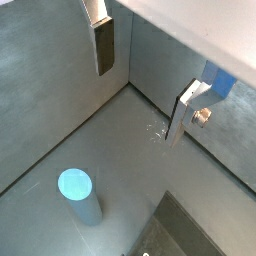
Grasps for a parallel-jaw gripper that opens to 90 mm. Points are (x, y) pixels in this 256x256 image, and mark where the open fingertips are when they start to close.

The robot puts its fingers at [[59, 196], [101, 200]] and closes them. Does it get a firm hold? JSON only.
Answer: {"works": true}

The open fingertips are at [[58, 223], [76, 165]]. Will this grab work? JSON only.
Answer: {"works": true}

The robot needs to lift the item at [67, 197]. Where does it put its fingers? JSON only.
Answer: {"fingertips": [[57, 211], [102, 180]]}

